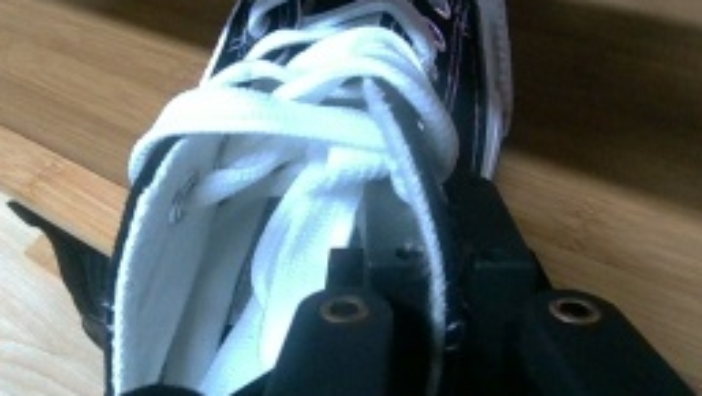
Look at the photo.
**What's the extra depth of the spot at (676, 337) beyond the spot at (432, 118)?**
The offset in depth of the spot at (676, 337) relative to the spot at (432, 118) is 3 centimeters.

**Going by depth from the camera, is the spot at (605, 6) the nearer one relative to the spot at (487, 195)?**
no

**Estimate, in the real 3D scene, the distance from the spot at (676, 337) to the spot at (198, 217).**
Straight-line distance, the spot at (676, 337) to the spot at (198, 217): 11 centimeters.

